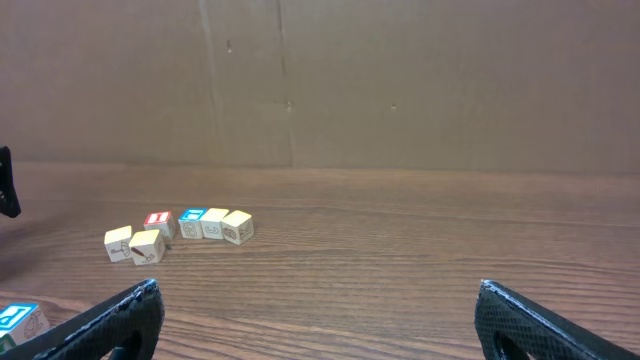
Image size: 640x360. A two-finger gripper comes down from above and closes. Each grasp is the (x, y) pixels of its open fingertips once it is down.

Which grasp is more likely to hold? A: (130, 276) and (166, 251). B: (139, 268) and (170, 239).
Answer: B

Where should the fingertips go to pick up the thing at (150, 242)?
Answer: [[134, 265], [168, 242]]

